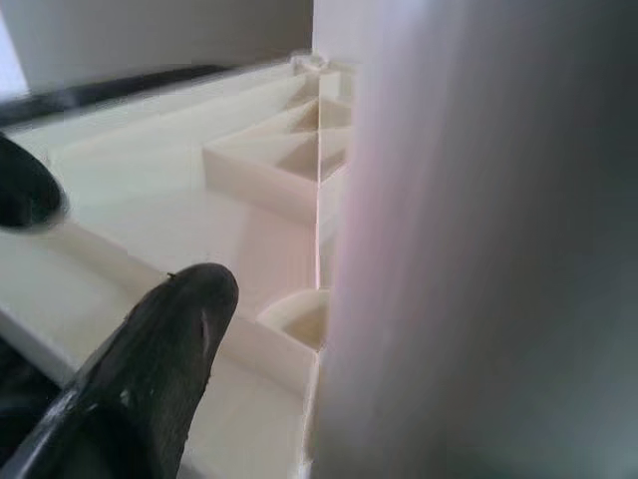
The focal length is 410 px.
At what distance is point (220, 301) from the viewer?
0.289ft

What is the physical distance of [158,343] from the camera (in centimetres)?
6.6

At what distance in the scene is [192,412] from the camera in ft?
0.253

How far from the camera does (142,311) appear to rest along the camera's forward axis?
7.3 centimetres

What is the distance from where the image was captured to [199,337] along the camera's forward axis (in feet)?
0.253

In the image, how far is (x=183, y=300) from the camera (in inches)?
3.04

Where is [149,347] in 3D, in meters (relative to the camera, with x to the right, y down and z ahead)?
(-0.027, 0.018, 0.064)

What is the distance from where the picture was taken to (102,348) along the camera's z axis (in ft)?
0.218

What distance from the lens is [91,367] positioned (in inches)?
2.45

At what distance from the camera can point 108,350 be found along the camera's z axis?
0.064 meters

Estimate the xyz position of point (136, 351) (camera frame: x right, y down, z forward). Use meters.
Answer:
(-0.029, 0.019, 0.063)
